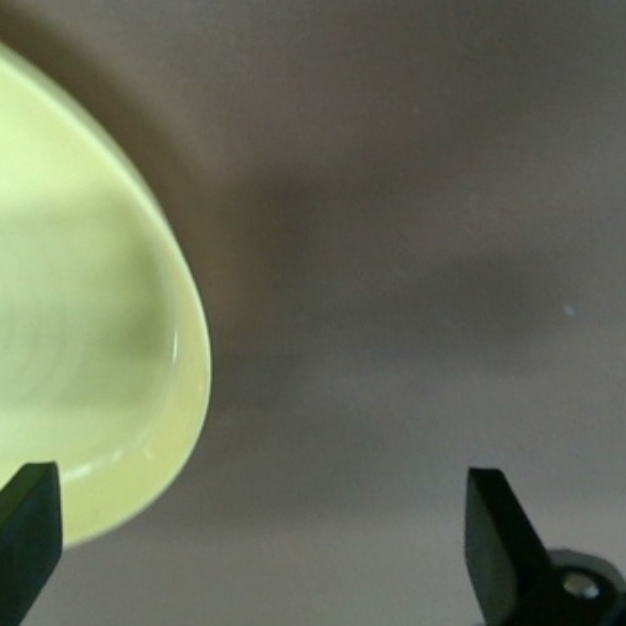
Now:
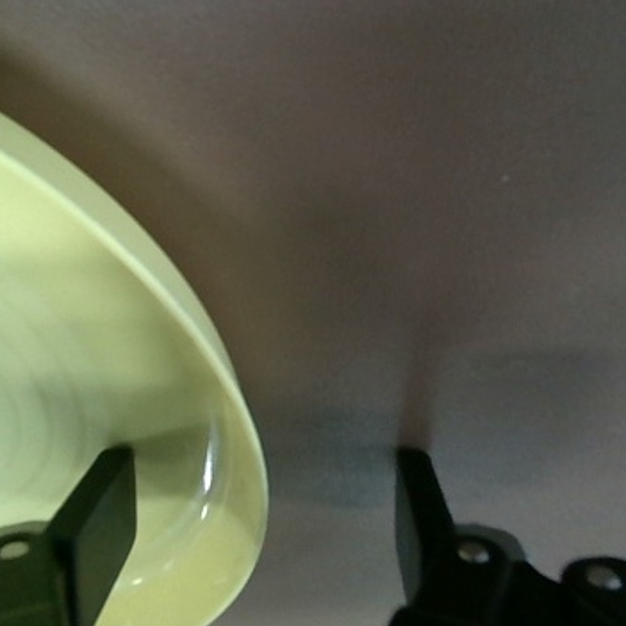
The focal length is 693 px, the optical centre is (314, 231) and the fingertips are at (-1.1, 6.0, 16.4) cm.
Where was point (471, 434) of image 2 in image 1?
[406, 331]
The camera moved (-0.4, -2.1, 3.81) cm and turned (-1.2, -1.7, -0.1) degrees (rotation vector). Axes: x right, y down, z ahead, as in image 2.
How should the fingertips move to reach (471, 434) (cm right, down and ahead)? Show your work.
Match in image 1: (406, 331)
Lens distortion: small
With the camera's turn undone = (406, 331) rotated by (1.2, 1.7, 0.1) degrees = (427, 317)
Disparity in y = 317 - 434 = -117 px
Pixels from centre = 317 - 231 = 86 px
Depth = (focal length × move down - pixels from centre × move ahead) / disparity = (693 × (-2.1) - 86 × 3.81) / (-117) = (-1455.3 - 327.66) / (-117) = -1782.96 / (-117) = 15.2 cm
Right of the camera = (x - centre x) × depth / focal length = (471 - 314) × 15.2 / 693 = 3.4 cm
Down from the camera = (y - centre y) × depth / focal length = (434 - 231) × 15.2 / 693 = 4.5 cm
Offset = (right, down, depth) - fingertips = (3.4, 4.5, 15.2) - (-1.1, 6.0, 16.4) = (4.5, -1.5, -1.2) cm
Between the fingers? maybe
